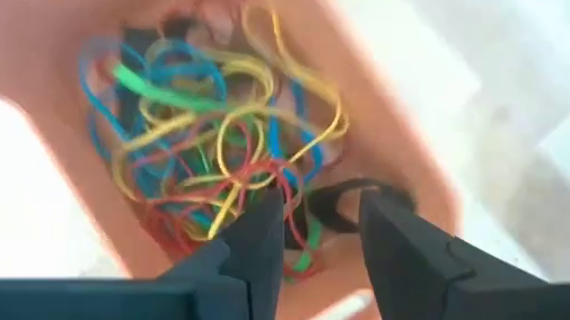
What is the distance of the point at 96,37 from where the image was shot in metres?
0.190

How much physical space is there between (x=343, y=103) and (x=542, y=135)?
0.424 feet

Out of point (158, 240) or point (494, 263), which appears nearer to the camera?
point (494, 263)

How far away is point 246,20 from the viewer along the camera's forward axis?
21.1 centimetres

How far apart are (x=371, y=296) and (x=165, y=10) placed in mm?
183

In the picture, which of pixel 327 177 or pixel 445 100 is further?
pixel 445 100

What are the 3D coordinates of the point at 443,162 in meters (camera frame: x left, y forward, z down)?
(-0.094, 0.219, 0.002)

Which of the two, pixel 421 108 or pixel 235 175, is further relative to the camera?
pixel 421 108

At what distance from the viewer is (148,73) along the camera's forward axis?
182 millimetres

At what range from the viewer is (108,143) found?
0.650 feet

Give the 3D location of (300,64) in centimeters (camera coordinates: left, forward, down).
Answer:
(-0.8, 19.6, -5.1)

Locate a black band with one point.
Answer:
(356, 202)

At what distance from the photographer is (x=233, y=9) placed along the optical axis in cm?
21.1

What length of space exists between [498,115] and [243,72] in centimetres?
15.4

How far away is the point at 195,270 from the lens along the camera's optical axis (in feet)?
0.205

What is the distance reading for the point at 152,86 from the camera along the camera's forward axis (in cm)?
17.9

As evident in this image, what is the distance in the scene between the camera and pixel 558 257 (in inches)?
8.64

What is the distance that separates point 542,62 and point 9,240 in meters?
0.338
